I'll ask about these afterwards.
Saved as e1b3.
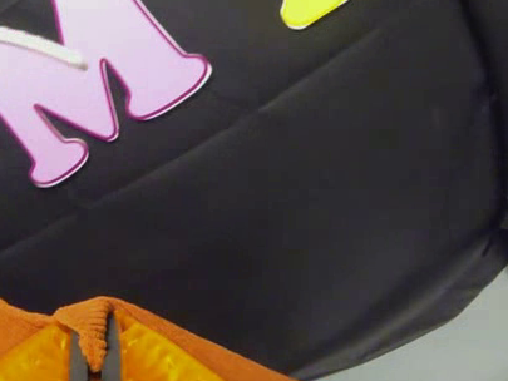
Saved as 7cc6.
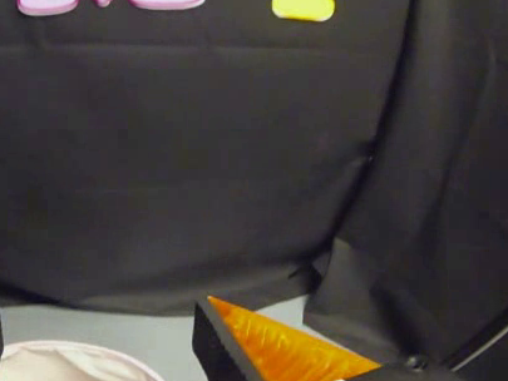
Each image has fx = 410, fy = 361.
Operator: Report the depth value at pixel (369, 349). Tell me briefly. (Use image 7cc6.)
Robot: Depth: 129.9 cm.
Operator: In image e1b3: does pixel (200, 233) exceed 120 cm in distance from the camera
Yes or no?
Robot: no
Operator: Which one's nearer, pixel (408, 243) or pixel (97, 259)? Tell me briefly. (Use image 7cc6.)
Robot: pixel (97, 259)
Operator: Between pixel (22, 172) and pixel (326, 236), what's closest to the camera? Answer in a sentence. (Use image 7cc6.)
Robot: Pixel (22, 172) is the nearer one.
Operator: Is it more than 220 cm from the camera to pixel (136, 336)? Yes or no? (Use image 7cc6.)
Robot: no
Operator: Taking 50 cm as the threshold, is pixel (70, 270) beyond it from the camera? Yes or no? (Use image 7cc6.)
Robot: yes
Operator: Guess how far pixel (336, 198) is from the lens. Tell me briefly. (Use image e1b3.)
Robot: 74.7 cm, roughly.
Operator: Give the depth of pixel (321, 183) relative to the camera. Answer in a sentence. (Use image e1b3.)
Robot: Its depth is about 72.2 cm.
